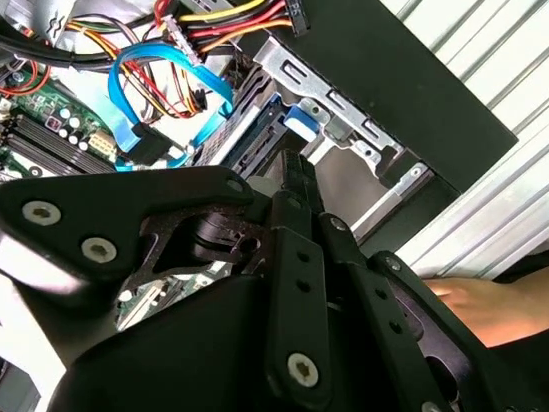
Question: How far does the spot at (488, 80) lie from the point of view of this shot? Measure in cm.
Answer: 34.6 cm

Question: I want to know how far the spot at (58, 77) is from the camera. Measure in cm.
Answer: 31.6 cm

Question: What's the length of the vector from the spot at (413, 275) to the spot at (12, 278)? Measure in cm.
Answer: 10.4 cm

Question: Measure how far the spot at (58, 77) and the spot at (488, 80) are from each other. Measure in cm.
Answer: 36.4 cm

